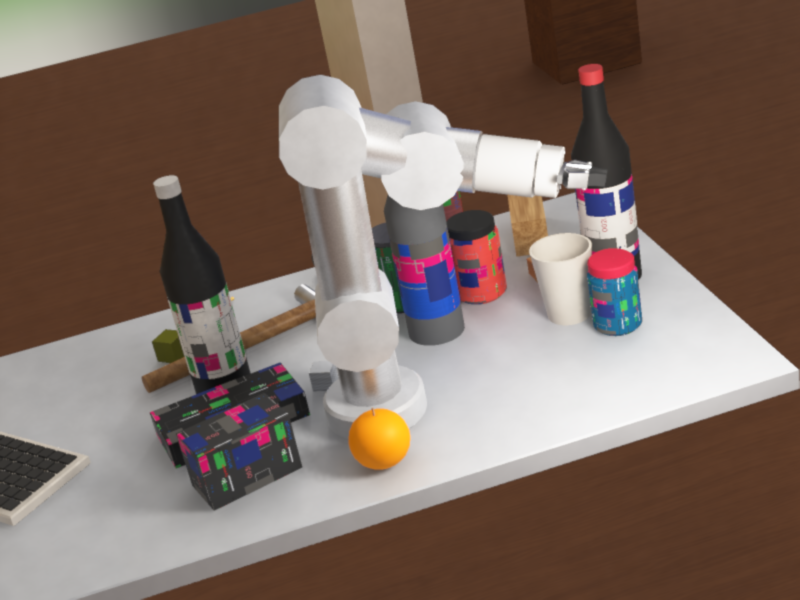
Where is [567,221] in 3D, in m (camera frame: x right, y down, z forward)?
(0.251, -0.118, 2.009)

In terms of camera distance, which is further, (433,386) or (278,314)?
(278,314)

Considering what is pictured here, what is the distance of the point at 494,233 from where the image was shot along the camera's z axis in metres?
1.801

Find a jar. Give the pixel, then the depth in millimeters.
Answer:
(477,256), 1794 millimeters

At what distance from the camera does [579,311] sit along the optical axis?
1736 mm

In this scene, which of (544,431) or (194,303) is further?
(194,303)

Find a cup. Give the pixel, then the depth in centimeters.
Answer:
(563,276), 170.1 centimeters

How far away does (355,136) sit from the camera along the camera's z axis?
141.8 centimetres

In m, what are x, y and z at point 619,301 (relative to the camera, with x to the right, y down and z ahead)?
(0.273, 0.002, 1.670)

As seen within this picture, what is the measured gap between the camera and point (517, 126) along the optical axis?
441.3 centimetres

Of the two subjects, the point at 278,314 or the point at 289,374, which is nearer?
the point at 289,374

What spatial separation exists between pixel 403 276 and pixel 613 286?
0.880 ft

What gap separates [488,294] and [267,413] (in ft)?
1.359

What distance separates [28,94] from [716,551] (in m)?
4.115

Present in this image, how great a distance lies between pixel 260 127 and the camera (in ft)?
15.872

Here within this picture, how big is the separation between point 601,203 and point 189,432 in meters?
0.612

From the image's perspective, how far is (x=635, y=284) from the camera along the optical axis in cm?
167.3

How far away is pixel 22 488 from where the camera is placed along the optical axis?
161.1 centimetres

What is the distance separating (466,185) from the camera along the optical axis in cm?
152.7
